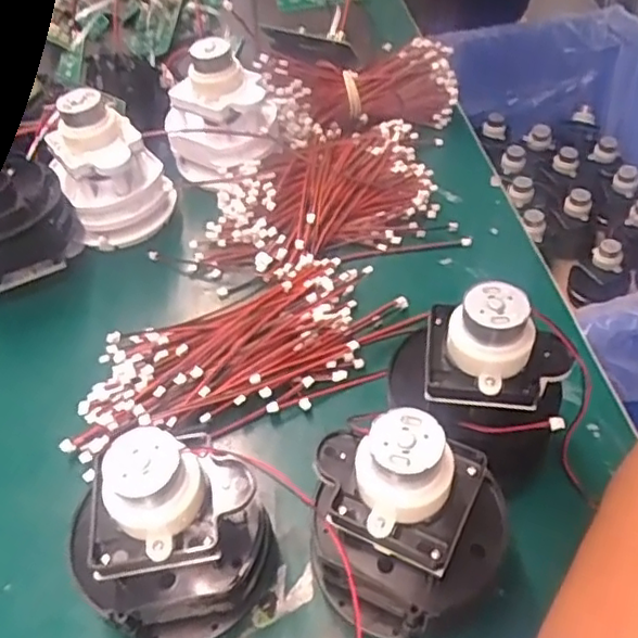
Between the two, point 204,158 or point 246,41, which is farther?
point 246,41

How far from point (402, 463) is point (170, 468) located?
0.071 m

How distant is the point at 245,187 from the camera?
0.393 m

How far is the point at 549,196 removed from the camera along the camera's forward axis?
2.897ft

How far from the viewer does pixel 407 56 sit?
453mm

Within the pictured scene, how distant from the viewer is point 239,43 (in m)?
0.556

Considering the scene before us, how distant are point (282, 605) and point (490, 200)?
0.872 feet

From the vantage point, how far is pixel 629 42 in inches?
35.11

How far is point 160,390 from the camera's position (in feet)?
1.017

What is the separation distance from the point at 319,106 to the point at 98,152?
0.504 feet

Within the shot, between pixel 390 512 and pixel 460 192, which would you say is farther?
pixel 460 192

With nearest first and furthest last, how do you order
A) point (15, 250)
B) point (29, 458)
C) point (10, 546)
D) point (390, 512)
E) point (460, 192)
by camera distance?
point (390, 512)
point (10, 546)
point (29, 458)
point (15, 250)
point (460, 192)

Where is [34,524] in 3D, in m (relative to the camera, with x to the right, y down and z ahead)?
(-0.123, 0.089, 0.291)

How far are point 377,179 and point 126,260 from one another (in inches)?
6.09

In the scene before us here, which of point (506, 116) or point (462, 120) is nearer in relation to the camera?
point (462, 120)

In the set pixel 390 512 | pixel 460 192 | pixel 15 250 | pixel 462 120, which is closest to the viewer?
pixel 390 512

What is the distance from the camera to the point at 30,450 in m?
0.319

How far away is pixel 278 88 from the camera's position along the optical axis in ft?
1.433

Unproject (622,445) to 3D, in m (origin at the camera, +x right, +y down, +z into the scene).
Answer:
(0.133, 0.055, 0.295)

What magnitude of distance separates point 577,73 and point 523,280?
719 mm

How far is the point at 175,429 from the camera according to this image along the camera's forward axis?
0.306 metres

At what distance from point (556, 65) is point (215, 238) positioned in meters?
0.751

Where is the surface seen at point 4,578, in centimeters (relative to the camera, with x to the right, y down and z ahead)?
(-12.9, 10.6, 27.6)
